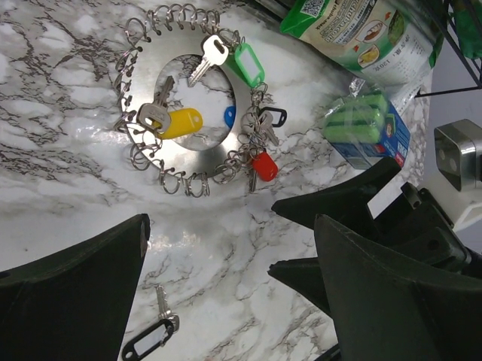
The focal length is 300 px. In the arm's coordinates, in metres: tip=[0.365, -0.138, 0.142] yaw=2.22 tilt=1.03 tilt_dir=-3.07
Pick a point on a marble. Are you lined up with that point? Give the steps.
Marble: at (69, 180)
Where the gripper would land if lowered straight down: (131, 198)
Error right in the picture ~ -0.045 m
Error up in the picture ~ 0.017 m
Picture right, in the arm's axes = (cos(yaw), sin(yaw)) = (cos(2.22), sin(2.22)) = (-0.605, 0.797)
Picture up, in the arm's axes = (-sin(yaw), cos(yaw)) = (-0.797, -0.605)
Move = error right * picture right + error up * picture up = -0.045 * (-0.605, 0.797) + 0.017 * (-0.797, -0.605) = (0.014, -0.046) m
New position = tip + move = (0.365, -0.138) + (0.014, -0.046) = (0.379, -0.184) m
Length of the move = sqrt(0.014**2 + (-0.046)**2) = 0.048 m
Lined up (within 0.02 m)? 0.048 >= 0.02, so no
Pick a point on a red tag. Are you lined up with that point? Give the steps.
Red tag: at (265, 167)
Where the gripper would land if lowered straight down: (131, 198)
Error right in the picture ~ 0.142 m
Error up in the picture ~ 0.024 m
Picture right, in the arm's axes = (cos(yaw), sin(yaw)) = (cos(2.22), sin(2.22)) = (-0.605, 0.797)
Picture up, in the arm's axes = (-sin(yaw), cos(yaw)) = (-0.797, -0.605)
Move = error right * picture right + error up * picture up = 0.142 * (-0.605, 0.797) + 0.024 * (-0.797, -0.605) = (-0.105, 0.099) m
New position = tip + move = (0.365, -0.138) + (-0.105, 0.099) = (0.260, -0.039) m
Length of the move = sqrt((-0.105)**2 + 0.099**2) = 0.144 m
Lined up (within 0.02 m)? 0.144 >= 0.02, so no
